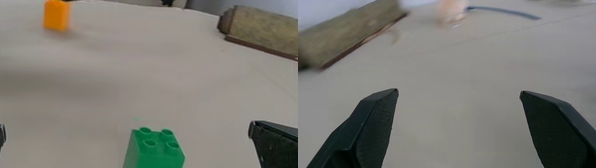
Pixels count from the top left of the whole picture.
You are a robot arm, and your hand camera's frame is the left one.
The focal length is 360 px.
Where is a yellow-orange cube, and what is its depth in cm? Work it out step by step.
Location: (56, 14)
Endpoints: (43, 14), (69, 16)
Size in pixels = sqrt((69 - 43)^2 + (16 - 14)^2) = 26 px
True size: about 3.9 cm
Depth = focal length * true size / size in pixels = 360 * 3.9 / 26 = 54.0 cm
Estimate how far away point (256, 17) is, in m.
0.65
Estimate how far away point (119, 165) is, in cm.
27.2
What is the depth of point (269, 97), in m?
0.44
